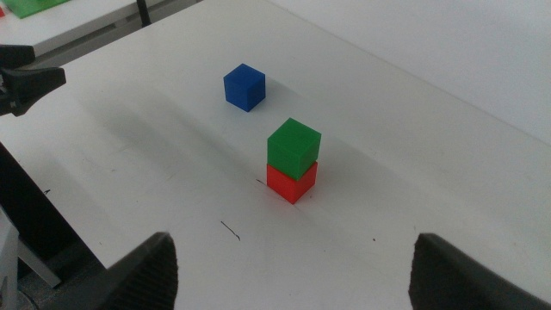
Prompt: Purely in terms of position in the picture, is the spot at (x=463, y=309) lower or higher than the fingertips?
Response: lower

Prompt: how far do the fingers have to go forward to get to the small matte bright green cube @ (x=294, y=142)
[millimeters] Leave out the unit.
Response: 360

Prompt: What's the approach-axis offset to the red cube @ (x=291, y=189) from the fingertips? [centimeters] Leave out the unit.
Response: 37.7

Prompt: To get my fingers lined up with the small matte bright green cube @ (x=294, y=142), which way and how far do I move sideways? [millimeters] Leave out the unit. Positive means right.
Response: 17

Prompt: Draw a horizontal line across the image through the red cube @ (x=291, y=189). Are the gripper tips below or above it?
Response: below

